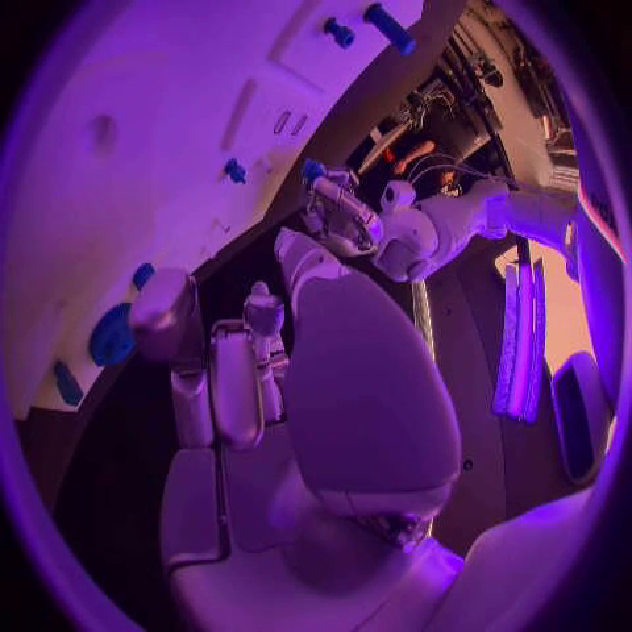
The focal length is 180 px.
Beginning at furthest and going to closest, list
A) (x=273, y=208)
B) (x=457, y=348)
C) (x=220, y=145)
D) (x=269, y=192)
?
(x=457, y=348) → (x=273, y=208) → (x=269, y=192) → (x=220, y=145)

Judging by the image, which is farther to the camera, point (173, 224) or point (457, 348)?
point (457, 348)

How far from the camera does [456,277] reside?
1.86m

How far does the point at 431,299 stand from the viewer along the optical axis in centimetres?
206.4

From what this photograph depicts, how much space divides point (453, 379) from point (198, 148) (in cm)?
207.9

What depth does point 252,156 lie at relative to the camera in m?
0.15

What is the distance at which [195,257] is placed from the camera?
0.682ft

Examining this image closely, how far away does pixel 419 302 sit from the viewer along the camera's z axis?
2.17m

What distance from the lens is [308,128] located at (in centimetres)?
19.1

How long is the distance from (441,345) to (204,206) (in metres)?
2.21

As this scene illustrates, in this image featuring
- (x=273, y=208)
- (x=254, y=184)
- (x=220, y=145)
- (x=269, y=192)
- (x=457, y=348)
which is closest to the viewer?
(x=220, y=145)

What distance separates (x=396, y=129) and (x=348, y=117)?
1.35 m

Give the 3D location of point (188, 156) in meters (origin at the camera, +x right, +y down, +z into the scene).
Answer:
(-0.086, -0.090, 0.088)

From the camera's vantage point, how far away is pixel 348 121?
10.71 inches

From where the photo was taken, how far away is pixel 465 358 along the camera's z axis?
1359 millimetres

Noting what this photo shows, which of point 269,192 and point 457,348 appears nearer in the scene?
point 269,192

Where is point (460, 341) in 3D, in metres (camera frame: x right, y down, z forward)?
(1.594, 0.229, 1.483)

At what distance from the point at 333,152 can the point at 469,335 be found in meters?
1.98

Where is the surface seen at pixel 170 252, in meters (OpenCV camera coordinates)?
(-0.146, -0.052, 0.146)

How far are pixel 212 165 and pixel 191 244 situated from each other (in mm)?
90

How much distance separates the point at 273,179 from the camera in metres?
0.25

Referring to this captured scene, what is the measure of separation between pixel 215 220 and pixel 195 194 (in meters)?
0.07

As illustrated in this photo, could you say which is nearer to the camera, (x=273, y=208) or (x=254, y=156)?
(x=254, y=156)
